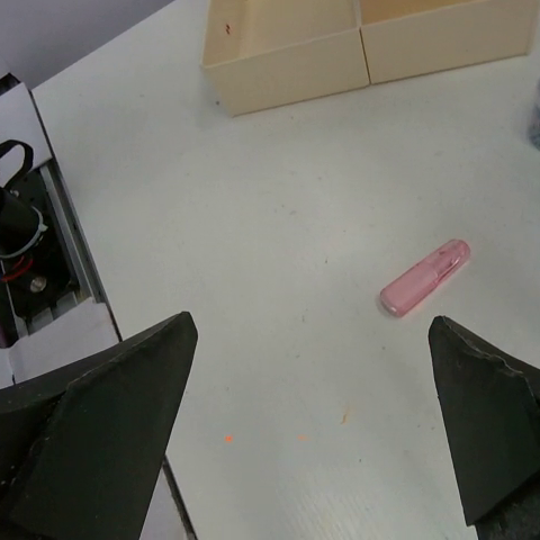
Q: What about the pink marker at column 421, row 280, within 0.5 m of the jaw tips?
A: yep
